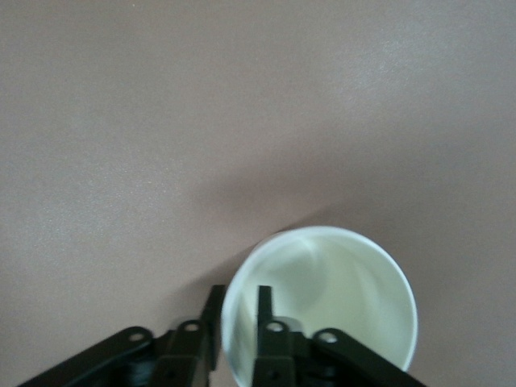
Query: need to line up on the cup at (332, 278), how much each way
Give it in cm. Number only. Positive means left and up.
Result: (-5.3, 1.1)
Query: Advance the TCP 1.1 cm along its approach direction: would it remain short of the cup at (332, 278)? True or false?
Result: true
